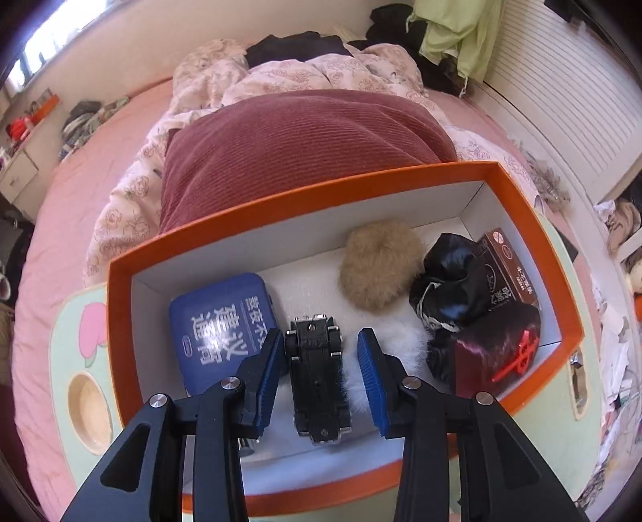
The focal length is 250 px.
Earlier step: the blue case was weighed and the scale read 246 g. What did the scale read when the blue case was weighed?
246 g
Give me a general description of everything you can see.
An open box with an orange rim and a pale interior sits in front of your black gripper, holding a blue case with white writing, a black wheeled chassis, fluffy brown and white balls and some dark, shiny packages. The box rests on a pale green surface, with a bed behind it that has pink bedding and a ribbed, dark pink pillow or cushion. Clothes and other clutter lie around the edges of the room.
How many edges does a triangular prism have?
Nine edges
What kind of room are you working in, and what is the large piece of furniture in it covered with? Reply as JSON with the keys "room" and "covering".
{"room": "bedroom", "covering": "pink bedding"}
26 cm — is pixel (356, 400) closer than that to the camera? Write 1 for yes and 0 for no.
1
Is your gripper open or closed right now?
Your gripper is open.
